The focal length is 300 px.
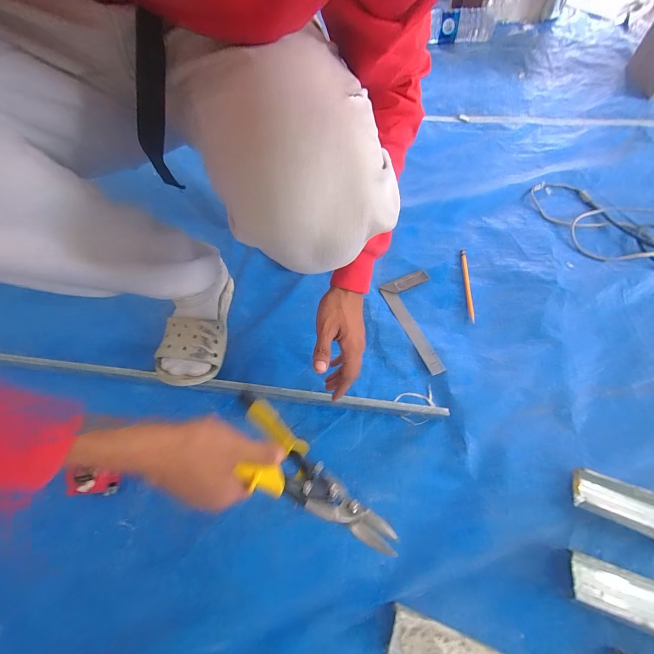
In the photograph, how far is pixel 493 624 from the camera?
0.36 meters

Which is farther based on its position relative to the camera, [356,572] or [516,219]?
[516,219]

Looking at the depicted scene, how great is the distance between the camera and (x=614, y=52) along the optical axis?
3.011ft

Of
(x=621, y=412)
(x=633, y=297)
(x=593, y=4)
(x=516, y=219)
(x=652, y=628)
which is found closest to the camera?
(x=652, y=628)

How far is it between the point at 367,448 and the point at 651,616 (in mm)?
371

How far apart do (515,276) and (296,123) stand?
559mm

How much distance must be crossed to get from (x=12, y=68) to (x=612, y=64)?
1.42 metres

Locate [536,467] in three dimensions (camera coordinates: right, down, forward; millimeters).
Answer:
(305, 204, 430)

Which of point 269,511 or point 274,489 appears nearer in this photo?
point 274,489

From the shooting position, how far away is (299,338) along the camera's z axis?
571 millimetres

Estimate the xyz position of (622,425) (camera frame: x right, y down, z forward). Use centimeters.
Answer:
(45.2, 15.0, 45.0)

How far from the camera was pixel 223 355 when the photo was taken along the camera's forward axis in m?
0.55

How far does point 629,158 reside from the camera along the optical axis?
71.0 centimetres

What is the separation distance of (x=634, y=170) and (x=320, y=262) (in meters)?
0.90

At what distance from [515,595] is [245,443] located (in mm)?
404

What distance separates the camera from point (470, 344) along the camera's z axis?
1.761 ft

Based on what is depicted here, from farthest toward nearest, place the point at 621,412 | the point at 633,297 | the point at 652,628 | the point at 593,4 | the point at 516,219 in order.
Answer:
the point at 593,4 > the point at 516,219 > the point at 633,297 > the point at 621,412 > the point at 652,628

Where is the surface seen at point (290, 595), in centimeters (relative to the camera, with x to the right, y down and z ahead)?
(-4.8, 35.9, 40.0)

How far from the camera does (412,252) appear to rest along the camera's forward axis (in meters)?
0.64

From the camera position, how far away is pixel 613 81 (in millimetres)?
882

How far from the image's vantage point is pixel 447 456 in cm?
46.1

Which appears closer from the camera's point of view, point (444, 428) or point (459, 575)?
point (459, 575)

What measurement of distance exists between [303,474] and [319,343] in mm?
150
